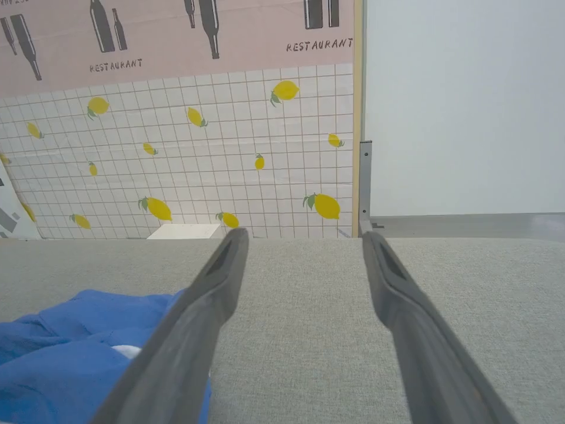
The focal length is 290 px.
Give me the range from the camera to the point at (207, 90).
84.5 cm
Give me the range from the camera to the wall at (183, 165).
95.7 cm
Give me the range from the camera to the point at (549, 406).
18.6 cm
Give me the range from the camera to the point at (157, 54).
82.4 cm
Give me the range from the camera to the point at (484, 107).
85.8 cm
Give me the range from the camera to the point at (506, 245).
38.4 cm
